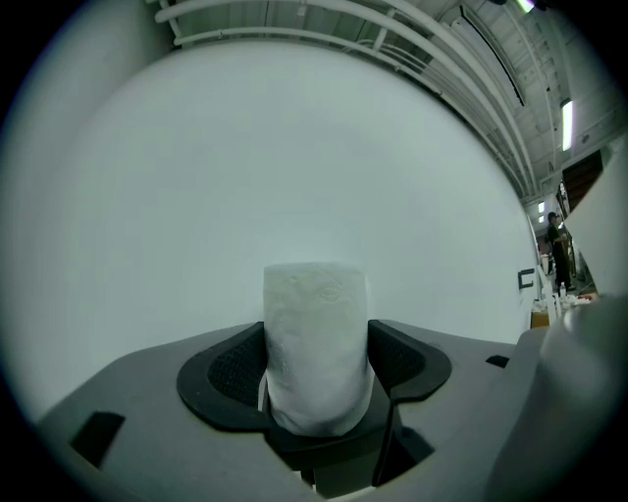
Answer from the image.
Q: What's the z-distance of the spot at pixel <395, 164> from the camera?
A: 23.1 cm
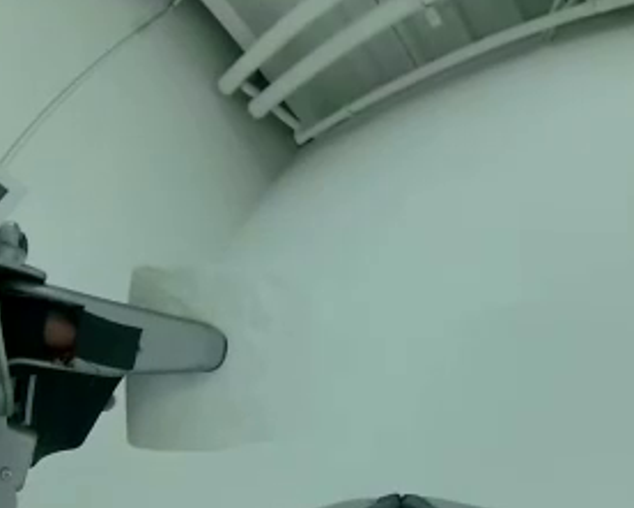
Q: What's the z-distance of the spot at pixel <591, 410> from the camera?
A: 22.1 cm
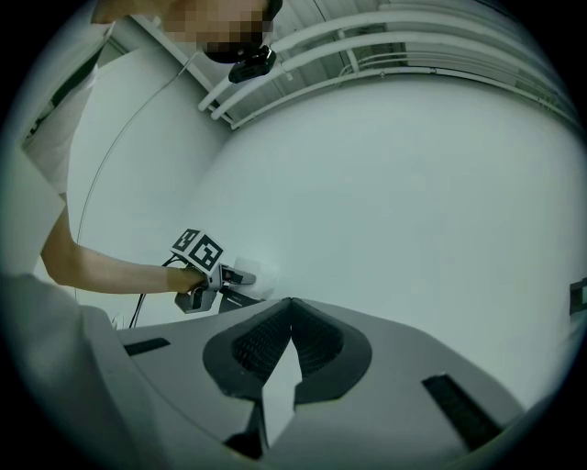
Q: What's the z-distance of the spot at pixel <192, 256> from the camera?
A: 21.1 cm
